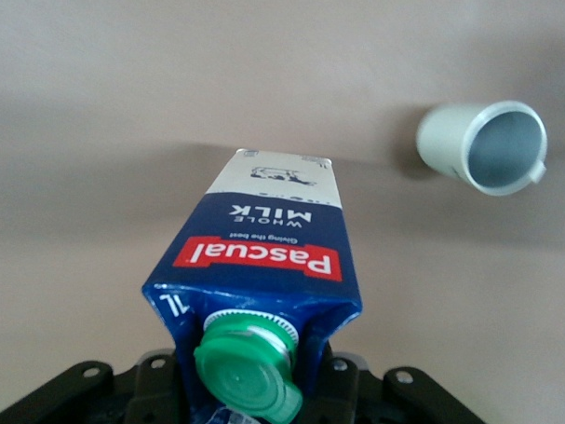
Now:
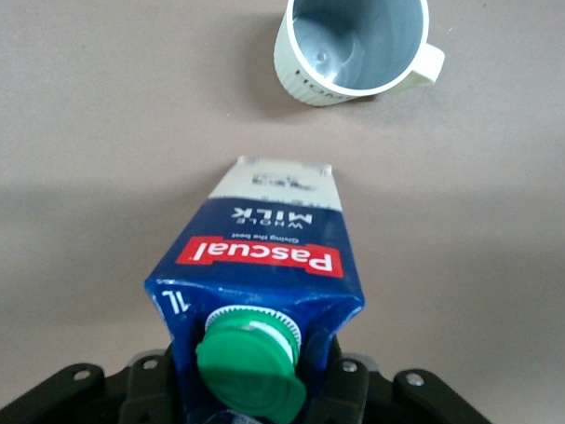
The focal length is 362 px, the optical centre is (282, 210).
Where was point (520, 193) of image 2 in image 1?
[561, 237]
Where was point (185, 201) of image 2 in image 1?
hidden
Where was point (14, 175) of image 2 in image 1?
hidden
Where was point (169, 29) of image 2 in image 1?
[354, 112]
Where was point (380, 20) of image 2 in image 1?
[504, 132]
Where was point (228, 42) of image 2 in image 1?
[391, 124]
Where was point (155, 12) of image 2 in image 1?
[347, 100]
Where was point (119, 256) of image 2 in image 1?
hidden
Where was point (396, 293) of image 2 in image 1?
[464, 296]
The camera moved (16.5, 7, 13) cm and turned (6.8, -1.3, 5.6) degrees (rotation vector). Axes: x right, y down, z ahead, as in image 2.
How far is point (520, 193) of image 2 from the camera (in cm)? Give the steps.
In image 1: (561, 237)
Lens distortion: small
Corrected for the turn = (561, 237) rotated by (-6.8, 1.3, -5.6) degrees = (581, 253)
Parallax in x = 581 − 520 = 61 px
Pixels from centre = 581 − 282 = 299 px
Depth = (focal length × move right − pixels from centre × move ahead) / parallax = (362 × 16.5 − 299 × 13) / 61 = (5973 − 3887) / 61 = 2086 / 61 = 34.2 cm
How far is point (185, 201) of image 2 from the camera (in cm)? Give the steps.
In image 1: hidden, so can't triangulate
Estimated depth ≈ 29.6 cm
